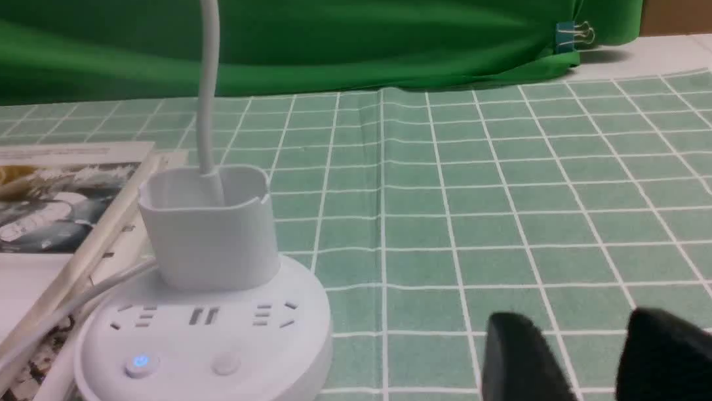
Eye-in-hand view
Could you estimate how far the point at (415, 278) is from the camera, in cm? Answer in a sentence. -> The point at (415, 278) appears at a camera distance of 38.4 cm.
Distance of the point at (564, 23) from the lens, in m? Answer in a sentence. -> The range from the camera to the point at (564, 23) is 0.626 m.
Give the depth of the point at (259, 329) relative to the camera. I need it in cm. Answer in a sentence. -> The camera is separated from the point at (259, 329) by 31.2 cm.
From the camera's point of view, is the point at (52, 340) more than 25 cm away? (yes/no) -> yes
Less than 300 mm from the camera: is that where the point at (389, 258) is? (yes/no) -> no
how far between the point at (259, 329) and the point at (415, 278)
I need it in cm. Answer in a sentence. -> The segment joining the point at (259, 329) and the point at (415, 278) has a length of 11.6 cm.
